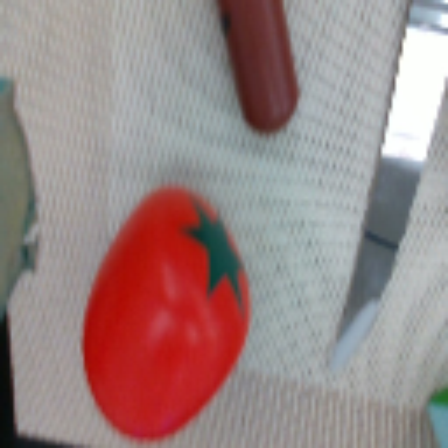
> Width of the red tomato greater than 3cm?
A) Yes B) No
A
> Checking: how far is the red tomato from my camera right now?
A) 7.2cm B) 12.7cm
B
